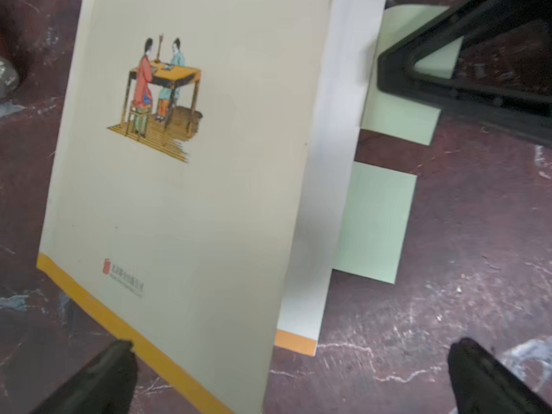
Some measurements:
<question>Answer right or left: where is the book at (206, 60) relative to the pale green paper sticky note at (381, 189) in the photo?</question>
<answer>left</answer>
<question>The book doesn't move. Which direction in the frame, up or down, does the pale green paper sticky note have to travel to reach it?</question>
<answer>up</answer>
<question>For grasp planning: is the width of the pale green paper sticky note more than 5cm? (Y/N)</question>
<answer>N</answer>
